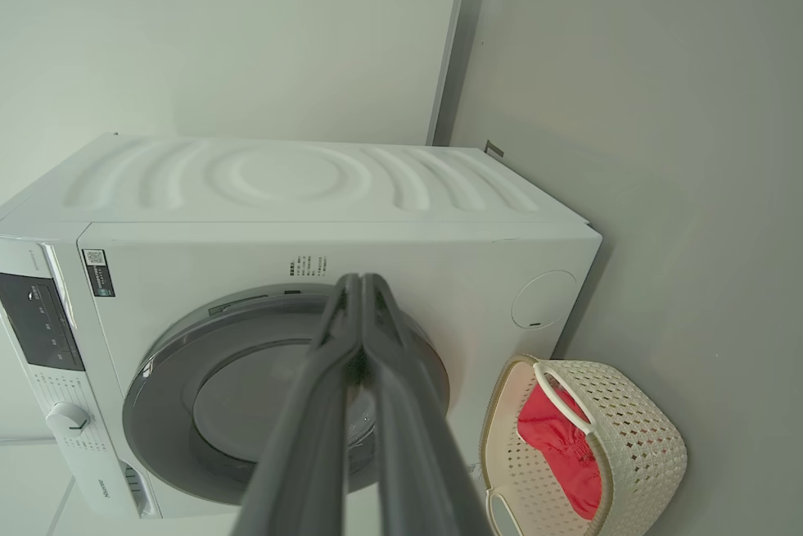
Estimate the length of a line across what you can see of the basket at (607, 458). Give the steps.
Real size ≈ 25.5 cm
Opposite edges: (481, 445), (685, 466)
Apparent size = √((685 − 481)² + (466 − 445)²) = 205 px
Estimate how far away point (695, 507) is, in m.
0.40
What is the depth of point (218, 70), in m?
0.85
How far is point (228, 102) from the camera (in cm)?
88.6
